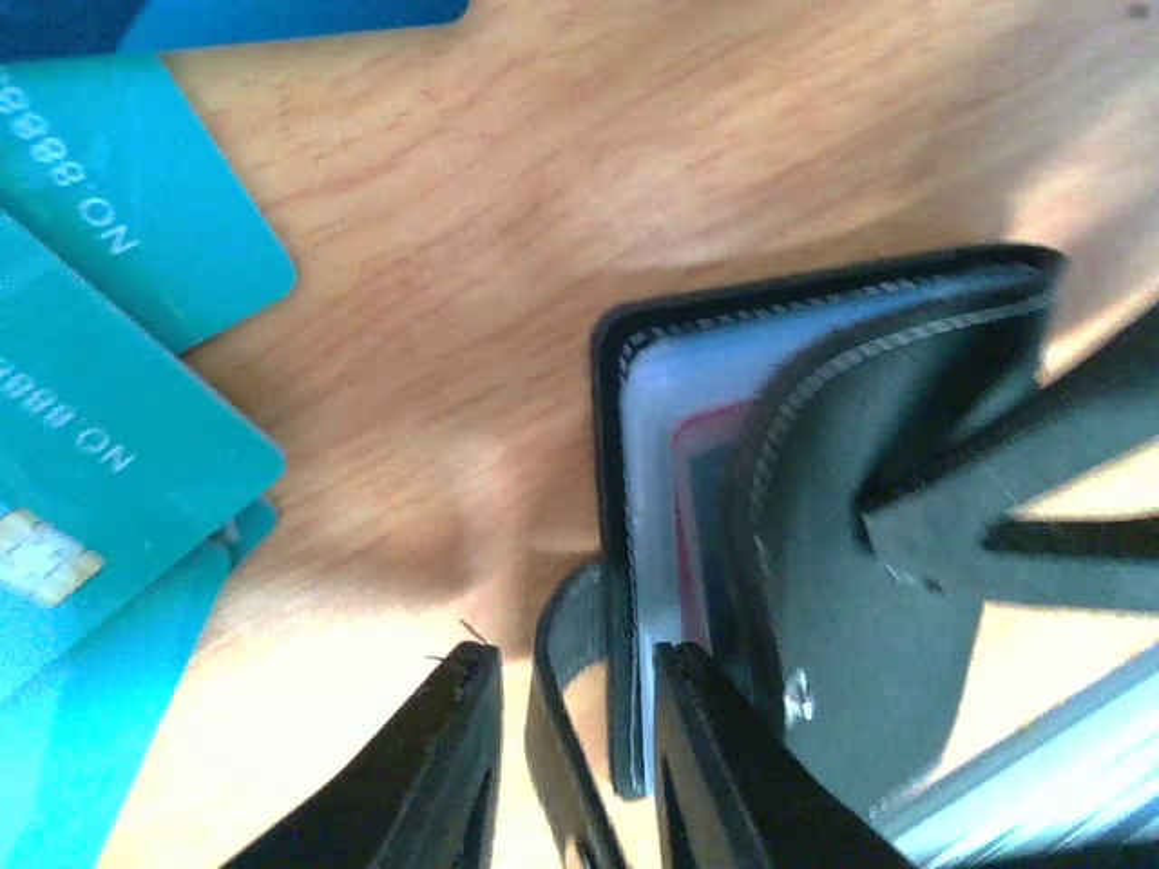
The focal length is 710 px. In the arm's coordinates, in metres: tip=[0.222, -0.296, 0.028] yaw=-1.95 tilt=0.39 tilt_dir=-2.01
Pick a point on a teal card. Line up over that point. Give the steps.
Teal card: pixel (114, 172)
Going straight down, the gripper lands at: (576, 676)
Offset right in the image ≈ -0.042 m
Offset up in the image ≈ 0.065 m
Image right, in the arm's axes = (cos(yaw), sin(yaw)) = (cos(-1.95), sin(-1.95)) = (-0.370, -0.929)
Image up, in the arm's axes = (-sin(yaw), cos(yaw)) = (0.929, -0.370)
Move = offset right × image right + offset up × image up = -0.042 × (-0.370, -0.929) + 0.065 × (0.929, -0.370) = (0.076, 0.015) m
New position = tip + move = (0.222, -0.296) + (0.076, 0.015) = (0.298, -0.281) m
Length of the move = √(0.076² + 0.015²) = 0.077 m
Lined up to begin with (within 0.02 m)? 0.077 ≥ 0.02, so no
